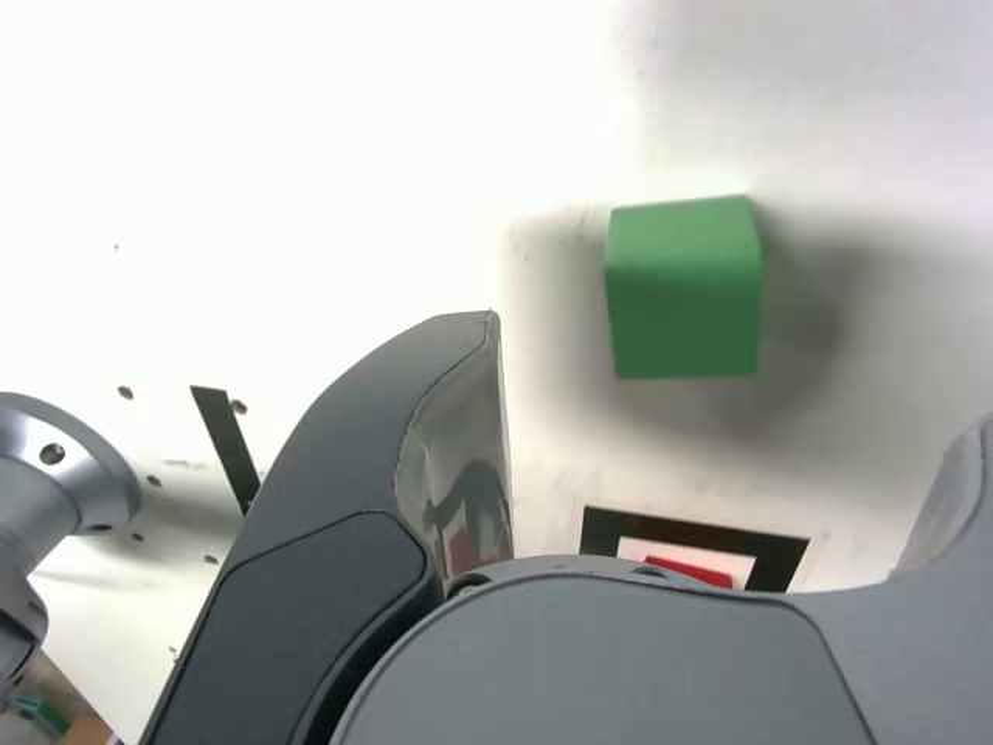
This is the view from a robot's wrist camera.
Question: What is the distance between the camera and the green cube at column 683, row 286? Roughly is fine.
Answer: It's 16 centimetres away.

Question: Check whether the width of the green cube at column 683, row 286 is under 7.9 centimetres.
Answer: Yes

